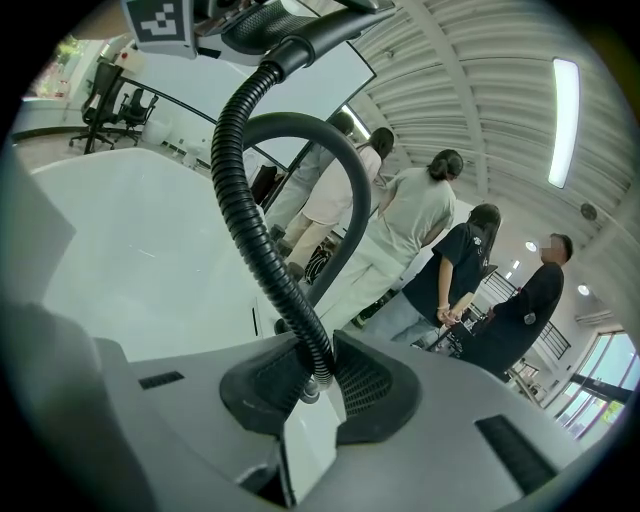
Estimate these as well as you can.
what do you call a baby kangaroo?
a joey
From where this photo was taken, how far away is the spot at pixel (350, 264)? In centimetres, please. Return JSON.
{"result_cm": 84.2}
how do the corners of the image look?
they're dark, like the edge of a round fisheye view.
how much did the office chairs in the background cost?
i can't tell what the chairs cost from a photo.
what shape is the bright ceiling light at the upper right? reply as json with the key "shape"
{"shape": "long rectangle"}
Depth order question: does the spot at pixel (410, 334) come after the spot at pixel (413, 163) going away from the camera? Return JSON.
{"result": false}
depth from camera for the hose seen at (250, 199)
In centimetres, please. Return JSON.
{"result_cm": 5.3}
